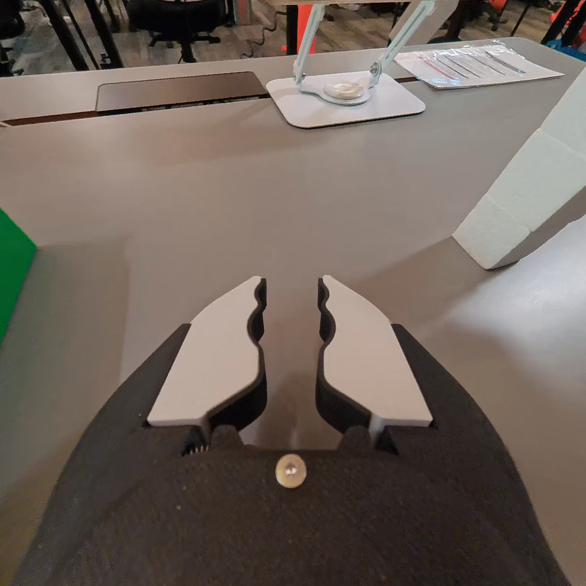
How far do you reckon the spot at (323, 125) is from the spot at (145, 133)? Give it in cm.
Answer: 24.0 cm
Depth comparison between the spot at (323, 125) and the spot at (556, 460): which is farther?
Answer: the spot at (323, 125)
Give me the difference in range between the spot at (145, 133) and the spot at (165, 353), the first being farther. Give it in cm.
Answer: 26.3 cm
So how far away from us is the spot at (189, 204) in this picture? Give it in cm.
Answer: 27.1 cm
